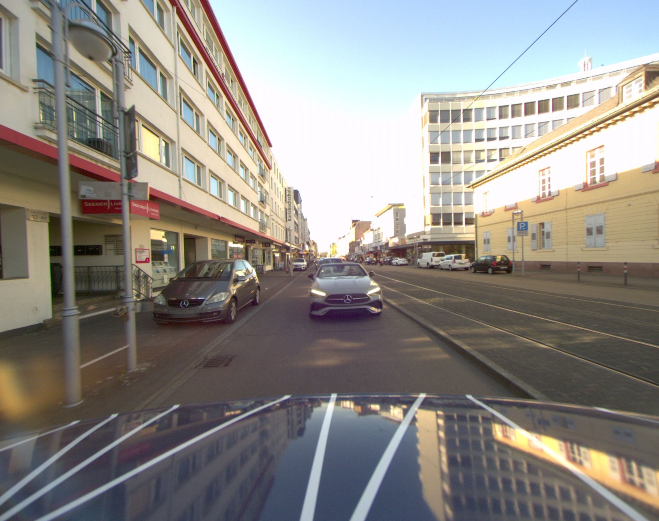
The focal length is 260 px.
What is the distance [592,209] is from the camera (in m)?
15.9

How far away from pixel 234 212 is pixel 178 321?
14.8 metres

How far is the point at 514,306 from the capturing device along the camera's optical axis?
24.2 ft

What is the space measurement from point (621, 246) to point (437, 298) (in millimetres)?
13655

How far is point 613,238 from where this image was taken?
48.5 feet

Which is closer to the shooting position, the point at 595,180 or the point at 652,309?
the point at 652,309

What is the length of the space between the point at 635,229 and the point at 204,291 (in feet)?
68.2

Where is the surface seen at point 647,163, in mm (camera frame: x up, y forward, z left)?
(4918, 13081, -16180)

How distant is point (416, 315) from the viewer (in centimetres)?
667

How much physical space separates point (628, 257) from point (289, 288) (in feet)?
61.6

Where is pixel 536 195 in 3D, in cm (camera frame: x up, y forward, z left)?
(502, 2007, -1603)

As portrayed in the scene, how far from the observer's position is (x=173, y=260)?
11727 mm

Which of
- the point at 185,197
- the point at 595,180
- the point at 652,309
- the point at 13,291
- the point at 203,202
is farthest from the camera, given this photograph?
the point at 595,180

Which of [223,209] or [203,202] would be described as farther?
[223,209]

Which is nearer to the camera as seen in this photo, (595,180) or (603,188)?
(603,188)

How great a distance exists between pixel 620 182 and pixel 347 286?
719 inches

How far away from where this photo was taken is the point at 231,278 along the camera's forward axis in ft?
22.4

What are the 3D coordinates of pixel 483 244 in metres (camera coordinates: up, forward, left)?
(1.68, 27.05, -16.04)

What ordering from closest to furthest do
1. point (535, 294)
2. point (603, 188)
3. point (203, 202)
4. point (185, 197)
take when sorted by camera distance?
point (535, 294), point (185, 197), point (203, 202), point (603, 188)

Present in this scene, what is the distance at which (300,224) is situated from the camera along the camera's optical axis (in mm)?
72677

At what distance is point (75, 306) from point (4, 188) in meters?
4.68

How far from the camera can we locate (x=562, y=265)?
1805 centimetres

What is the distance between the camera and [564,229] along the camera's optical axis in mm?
17814
